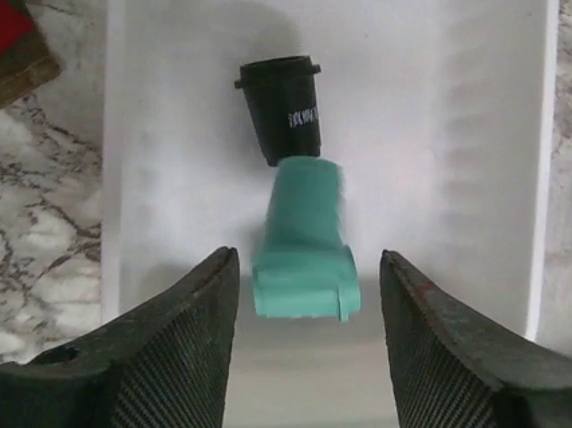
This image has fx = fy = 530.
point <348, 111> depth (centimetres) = 24
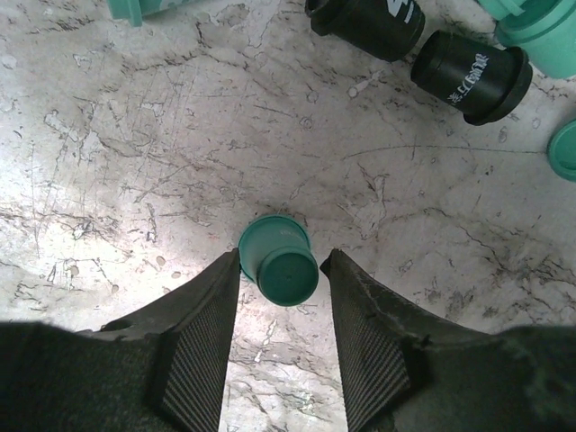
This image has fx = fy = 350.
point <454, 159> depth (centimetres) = 19
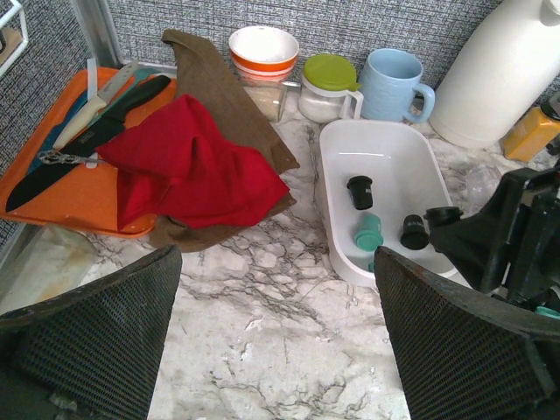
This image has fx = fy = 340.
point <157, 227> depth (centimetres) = 42
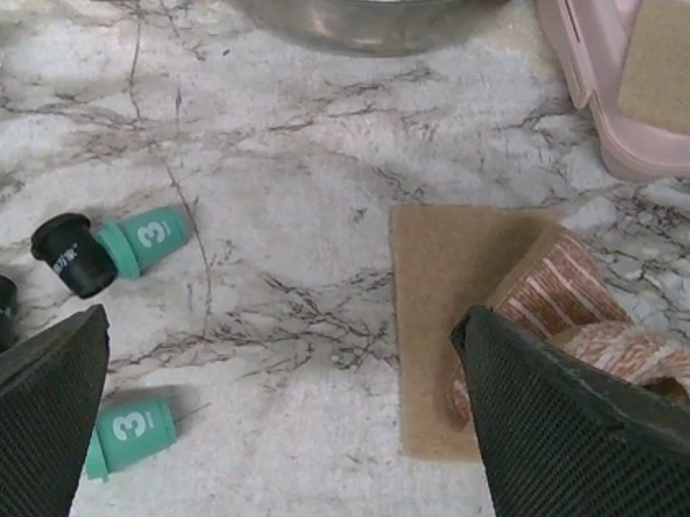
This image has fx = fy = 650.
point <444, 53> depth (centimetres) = 47
